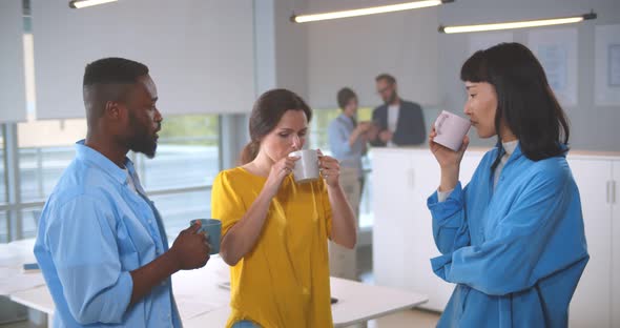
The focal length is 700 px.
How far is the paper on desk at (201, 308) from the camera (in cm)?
255.2
